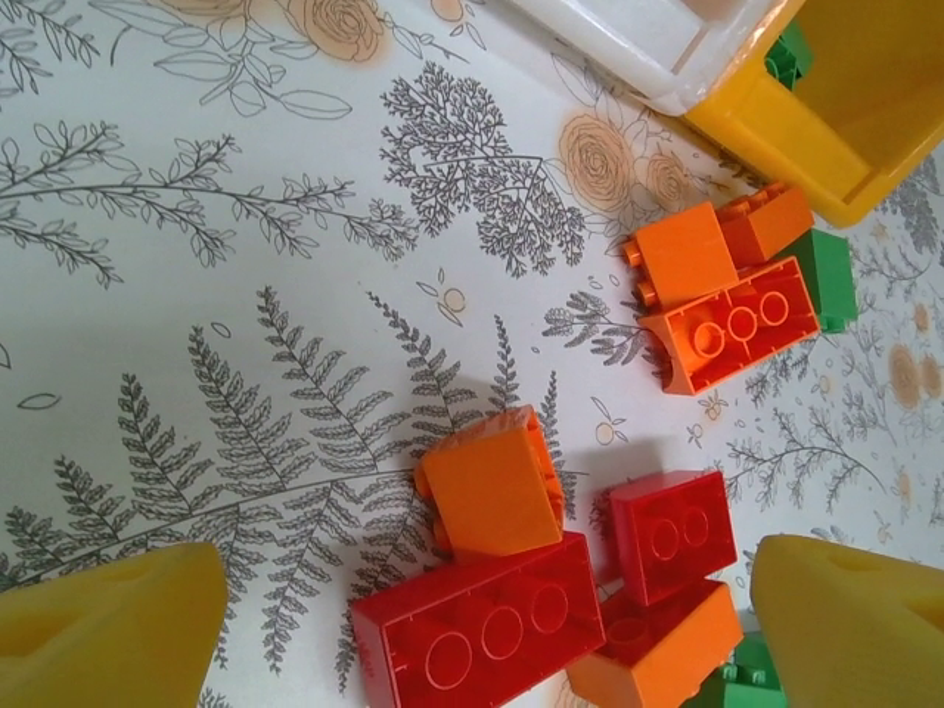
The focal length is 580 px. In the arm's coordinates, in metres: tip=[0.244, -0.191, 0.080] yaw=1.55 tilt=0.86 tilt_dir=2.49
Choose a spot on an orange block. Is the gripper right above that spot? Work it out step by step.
Orange block: pixel (490, 478)
Where the gripper would land: (340, 533)
Error right in the image ≈ 0.031 m
Error up in the image ≈ 0.014 m
Image right, in the arm's axes = (cos(yaw), sin(yaw)) = (cos(1.55), sin(1.55)) = (0.021, 1.000)
Image up, in the arm's axes = (-sin(yaw), cos(yaw)) = (-1.000, 0.021)
Move = error right * image right + error up * image up = 0.031 * (0.021, 1.000) + 0.014 * (-1.000, 0.021) = (-0.013, 0.031) m
New position = tip + move = (0.244, -0.191) + (-0.013, 0.031) = (0.231, -0.160) m
Length of the move = sqrt((-0.013)^2 + 0.031^2) = 0.034 m
Lined up (within 0.02 m)? 0.034 >= 0.02, so no
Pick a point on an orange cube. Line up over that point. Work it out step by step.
Orange cube: pixel (680, 251)
Where the gripper would land: (340, 533)
Error right in the image ≈ 0.114 m
Error up in the image ≈ 0.092 m
Image right, in the arm's axes = (cos(yaw), sin(yaw)) = (cos(1.55), sin(1.55)) = (0.021, 1.000)
Image up, in the arm's axes = (-sin(yaw), cos(yaw)) = (-1.000, 0.021)
Move = error right * image right + error up * image up = 0.114 * (0.021, 1.000) + 0.092 * (-1.000, 0.021) = (-0.090, 0.116) m
New position = tip + move = (0.244, -0.191) + (-0.090, 0.116) = (0.154, -0.075) m
Length of the move = sqrt((-0.090)^2 + 0.116^2) = 0.147 m
Lined up before moving (within 0.02 m)? 0.147 >= 0.02, so no
